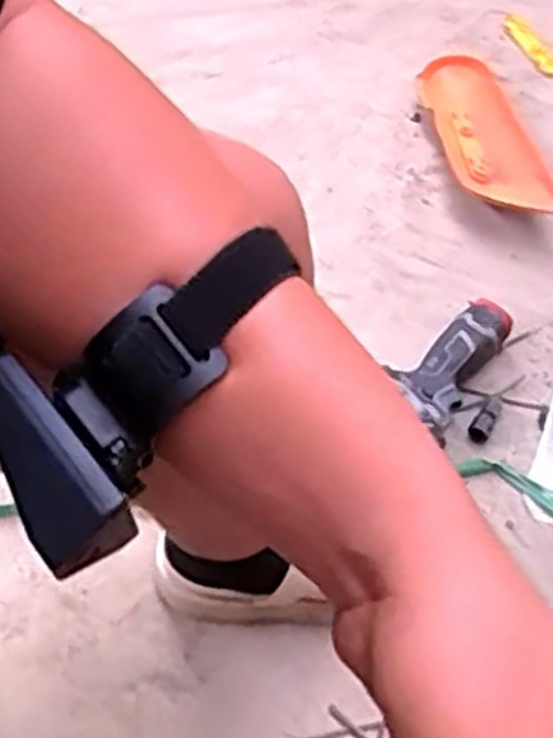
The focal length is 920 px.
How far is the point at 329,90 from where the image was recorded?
1.346 m

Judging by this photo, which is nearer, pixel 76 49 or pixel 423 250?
pixel 76 49

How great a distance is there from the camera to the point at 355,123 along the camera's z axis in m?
1.300

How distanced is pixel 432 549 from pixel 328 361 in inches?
2.64

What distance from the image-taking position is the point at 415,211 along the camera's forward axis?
3.894ft

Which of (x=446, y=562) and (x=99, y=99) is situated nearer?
(x=446, y=562)

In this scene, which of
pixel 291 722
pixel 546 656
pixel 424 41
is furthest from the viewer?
pixel 424 41

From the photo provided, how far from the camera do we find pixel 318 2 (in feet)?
4.785

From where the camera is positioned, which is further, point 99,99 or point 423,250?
point 423,250

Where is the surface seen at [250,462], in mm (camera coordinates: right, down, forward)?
(-7, 28, 292)

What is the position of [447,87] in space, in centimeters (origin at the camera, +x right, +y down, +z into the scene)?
(24.9, -41.0, 129.3)

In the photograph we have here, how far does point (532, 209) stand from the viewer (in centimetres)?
110.3

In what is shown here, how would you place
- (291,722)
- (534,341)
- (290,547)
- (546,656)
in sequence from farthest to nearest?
1. (534,341)
2. (291,722)
3. (290,547)
4. (546,656)

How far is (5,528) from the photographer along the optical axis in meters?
0.911

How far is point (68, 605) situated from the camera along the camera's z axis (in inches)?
33.74

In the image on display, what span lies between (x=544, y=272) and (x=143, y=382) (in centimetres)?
90.8

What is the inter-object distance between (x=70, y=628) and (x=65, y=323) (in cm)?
60.6

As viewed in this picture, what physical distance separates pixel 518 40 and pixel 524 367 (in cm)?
66.2

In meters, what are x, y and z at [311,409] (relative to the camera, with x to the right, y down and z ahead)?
(0.011, 0.012, 0.286)

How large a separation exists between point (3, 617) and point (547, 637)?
688mm

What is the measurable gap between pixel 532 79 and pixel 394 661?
126.3cm

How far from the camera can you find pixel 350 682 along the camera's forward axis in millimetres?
826

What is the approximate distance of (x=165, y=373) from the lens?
0.937 feet
